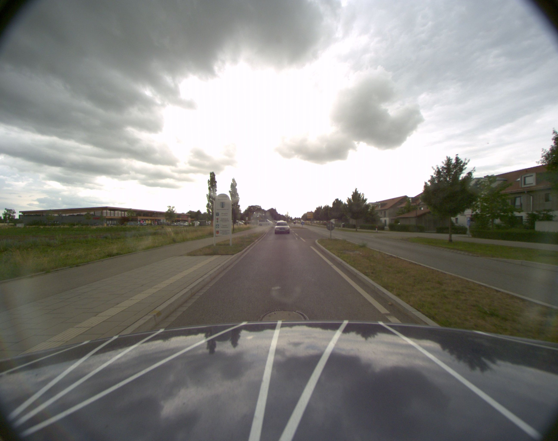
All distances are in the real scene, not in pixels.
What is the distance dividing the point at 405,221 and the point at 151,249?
3486cm

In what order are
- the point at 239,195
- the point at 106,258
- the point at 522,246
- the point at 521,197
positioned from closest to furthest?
1. the point at 106,258
2. the point at 522,246
3. the point at 521,197
4. the point at 239,195

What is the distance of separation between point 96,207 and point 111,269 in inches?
3977

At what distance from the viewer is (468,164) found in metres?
14.1

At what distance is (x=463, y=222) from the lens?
3746cm

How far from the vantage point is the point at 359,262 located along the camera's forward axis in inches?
274

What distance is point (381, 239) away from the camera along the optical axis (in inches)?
627

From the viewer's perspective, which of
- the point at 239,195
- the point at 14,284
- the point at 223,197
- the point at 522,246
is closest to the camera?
the point at 14,284

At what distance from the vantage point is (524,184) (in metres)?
28.0

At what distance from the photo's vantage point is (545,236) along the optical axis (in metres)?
13.6

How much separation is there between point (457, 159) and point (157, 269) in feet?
64.6

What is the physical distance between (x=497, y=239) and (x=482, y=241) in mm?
1651

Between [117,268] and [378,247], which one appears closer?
[117,268]

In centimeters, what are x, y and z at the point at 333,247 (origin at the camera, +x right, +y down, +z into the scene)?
(289, 136, 1057)

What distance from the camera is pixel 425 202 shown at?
15.3 m

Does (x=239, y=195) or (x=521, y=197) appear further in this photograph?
(x=239, y=195)

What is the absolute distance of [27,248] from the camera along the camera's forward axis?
44.4ft

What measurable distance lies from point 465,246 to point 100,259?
21505mm

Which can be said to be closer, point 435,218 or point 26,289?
point 26,289

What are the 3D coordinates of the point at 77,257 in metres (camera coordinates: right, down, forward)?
(-10.10, 1.72, 9.77)

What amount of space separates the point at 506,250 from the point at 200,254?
1704cm

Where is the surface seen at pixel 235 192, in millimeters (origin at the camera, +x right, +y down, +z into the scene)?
(-14042, -9490, 61569)

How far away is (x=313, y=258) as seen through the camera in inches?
320
